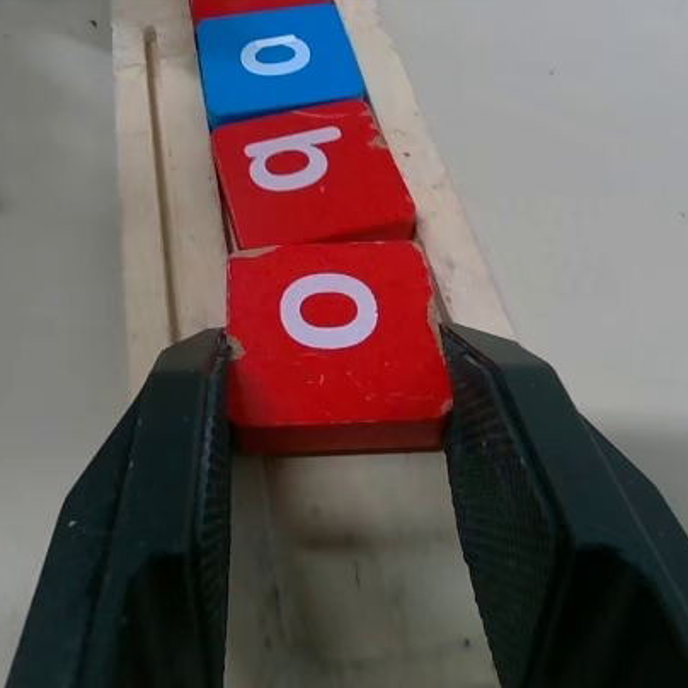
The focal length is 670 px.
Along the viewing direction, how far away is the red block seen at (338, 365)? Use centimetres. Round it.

9 centimetres

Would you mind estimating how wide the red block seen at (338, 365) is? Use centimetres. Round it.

3 centimetres

